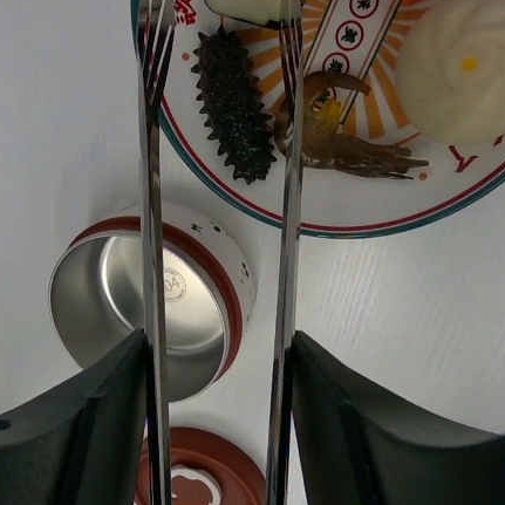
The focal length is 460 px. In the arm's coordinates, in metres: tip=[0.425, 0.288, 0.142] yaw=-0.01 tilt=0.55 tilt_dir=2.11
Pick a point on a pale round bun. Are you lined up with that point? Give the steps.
Pale round bun: pixel (477, 63)
Going straight down, the gripper lands at: (283, 237)
Gap right in the picture ≈ 0.074 m
Gap up in the picture ≈ 0.083 m
Picture right, in the arm's axes = (cos(yaw), sin(yaw)) = (cos(-0.01), sin(-0.01)) = (1.000, -0.010)
Picture up, in the arm's axes = (-sin(yaw), cos(yaw)) = (0.010, 1.000)
Move = gap right × picture right + gap up × picture up = 0.074 × (1.000, -0.010) + 0.083 × (0.010, 1.000) = (0.075, 0.082) m
Target = tip + move = (0.425, 0.288) + (0.075, 0.082) = (0.500, 0.370) m
Distance to move = √(0.075² + 0.082²) = 0.111 m
Lined up (within 0.02 m)? 0.111 ≥ 0.02, so no
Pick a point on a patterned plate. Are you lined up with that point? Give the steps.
Patterned plate: pixel (395, 209)
Going straight down, the gripper lands at: (283, 237)
Gap right in the picture ≈ 0.055 m
Gap up in the picture ≈ 0.019 m
Picture right, in the arm's axes = (cos(yaw), sin(yaw)) = (cos(-0.01), sin(-0.01)) = (1.000, -0.010)
Picture up, in the arm's axes = (-sin(yaw), cos(yaw)) = (0.010, 1.000)
Move = gap right × picture right + gap up × picture up = 0.055 × (1.000, -0.010) + 0.019 × (0.010, 1.000) = (0.055, 0.018) m
Target = tip + move = (0.425, 0.288) + (0.055, 0.018) = (0.480, 0.306) m
Distance to move = √(0.055² + 0.018²) = 0.058 m
Lined up (within 0.02 m)? 0.058 ≥ 0.02, so no
